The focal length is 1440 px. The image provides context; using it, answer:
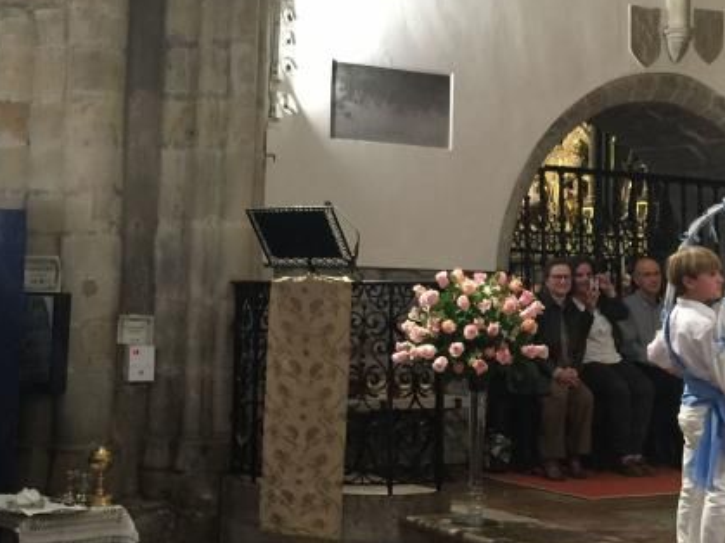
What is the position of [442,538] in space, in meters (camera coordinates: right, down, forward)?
(0.41, 1.37, 7.45)

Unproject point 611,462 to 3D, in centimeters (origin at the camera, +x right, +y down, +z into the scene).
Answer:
(168, 129, 978)

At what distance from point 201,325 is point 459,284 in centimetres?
178

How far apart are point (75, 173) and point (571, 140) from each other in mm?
6548

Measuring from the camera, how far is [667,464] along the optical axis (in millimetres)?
10267

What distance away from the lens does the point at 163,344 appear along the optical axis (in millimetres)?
8568

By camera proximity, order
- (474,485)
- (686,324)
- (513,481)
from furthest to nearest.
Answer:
1. (513,481)
2. (474,485)
3. (686,324)

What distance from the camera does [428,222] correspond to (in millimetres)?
10139

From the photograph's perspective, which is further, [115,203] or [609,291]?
[609,291]

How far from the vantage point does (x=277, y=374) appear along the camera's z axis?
7779 millimetres

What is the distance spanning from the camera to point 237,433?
28.1ft

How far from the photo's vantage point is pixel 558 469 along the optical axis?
9445mm

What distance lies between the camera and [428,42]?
10.2 meters

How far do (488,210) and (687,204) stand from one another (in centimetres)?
290

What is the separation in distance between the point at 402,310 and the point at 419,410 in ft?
3.47

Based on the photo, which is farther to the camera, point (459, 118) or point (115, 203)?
point (459, 118)

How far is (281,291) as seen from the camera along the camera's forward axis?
7768 mm

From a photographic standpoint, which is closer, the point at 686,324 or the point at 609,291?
the point at 686,324

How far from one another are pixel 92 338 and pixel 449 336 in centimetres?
221

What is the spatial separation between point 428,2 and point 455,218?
1559 millimetres

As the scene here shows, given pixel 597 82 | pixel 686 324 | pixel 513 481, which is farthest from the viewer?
pixel 597 82

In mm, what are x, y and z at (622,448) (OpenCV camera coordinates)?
(1737, 1183, 9708)

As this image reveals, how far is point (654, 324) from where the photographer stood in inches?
394
